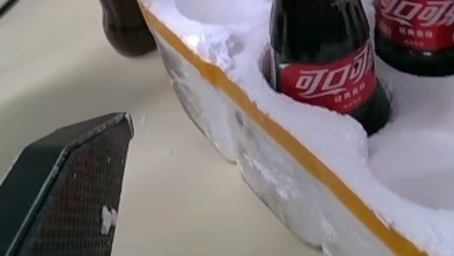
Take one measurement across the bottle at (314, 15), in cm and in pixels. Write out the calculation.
Actual span ≈ 4.1 cm
Edges: (271, 26), (360, 4)
Apparent span = sqrt((360 - 271)^2 + (26 - 4)^2) = 92 px
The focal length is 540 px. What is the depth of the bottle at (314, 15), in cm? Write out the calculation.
Distance = focal length * actual span / apparent span = 540 * 4.1 / 92 = 24.1 cm
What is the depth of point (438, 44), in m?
0.269
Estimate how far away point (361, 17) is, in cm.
24.4
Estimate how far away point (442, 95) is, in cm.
26.3
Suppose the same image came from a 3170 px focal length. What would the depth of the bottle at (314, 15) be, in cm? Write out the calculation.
Distance = focal length * actual span / apparent span = 3170 * 4.1 / 92 = 141.3 cm
